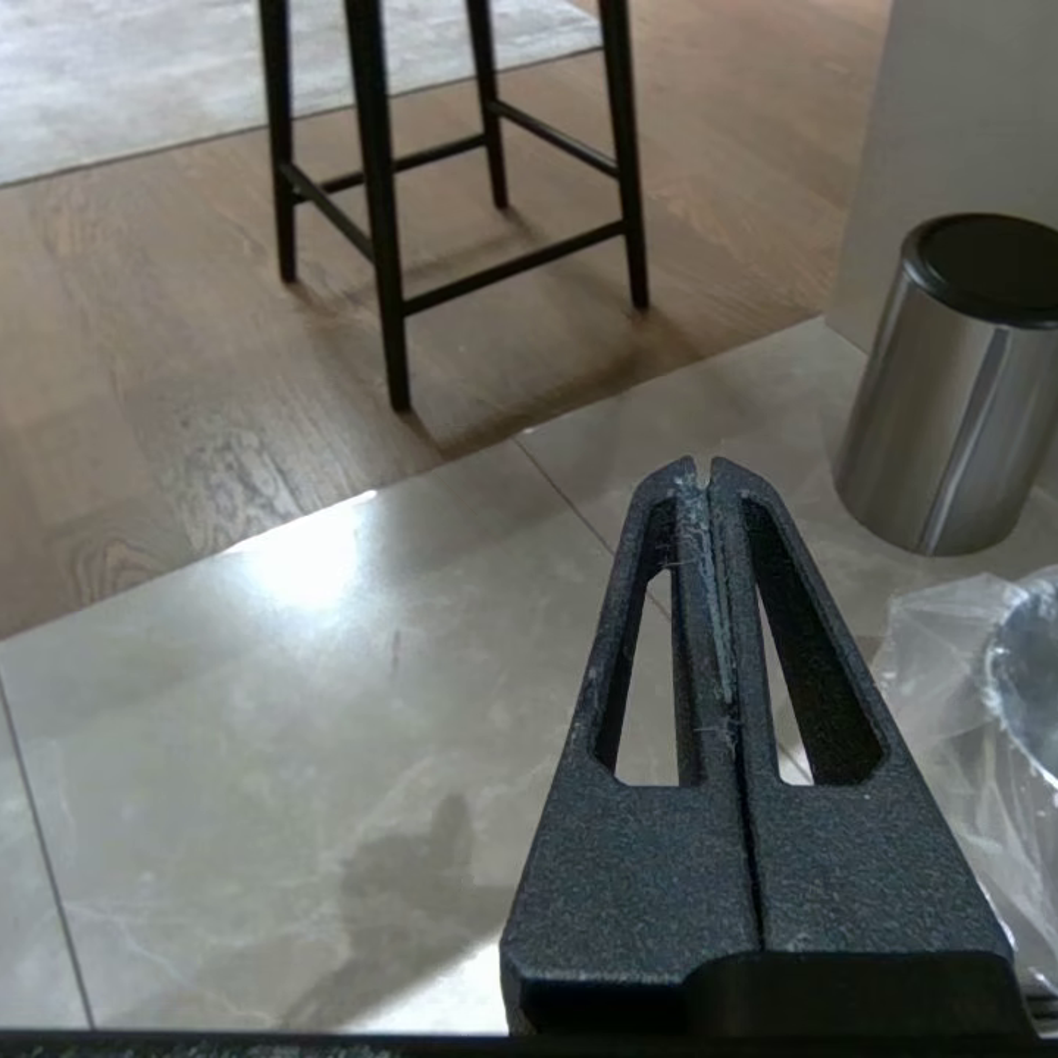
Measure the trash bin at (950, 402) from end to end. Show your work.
True size ≈ 38.2 cm
Edge pixels: (891, 541), (1029, 221)
Size in pixels = sqrt((1029 - 891)^2 + (541 - 221)^2) = 348 px
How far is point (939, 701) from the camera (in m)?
0.67
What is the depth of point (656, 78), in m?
2.13
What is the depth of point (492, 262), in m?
1.61
